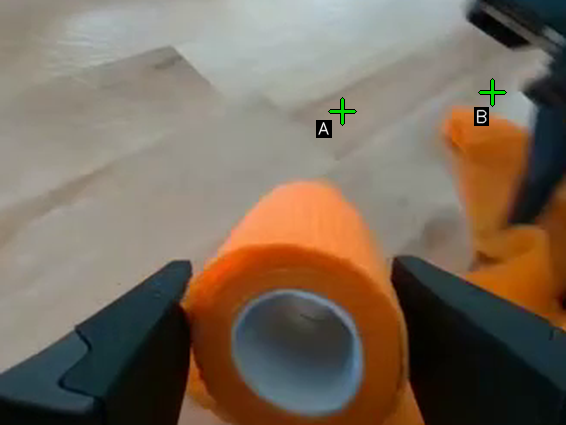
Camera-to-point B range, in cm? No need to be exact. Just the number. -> 35
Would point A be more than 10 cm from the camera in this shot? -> Yep.
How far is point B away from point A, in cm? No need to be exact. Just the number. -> 13
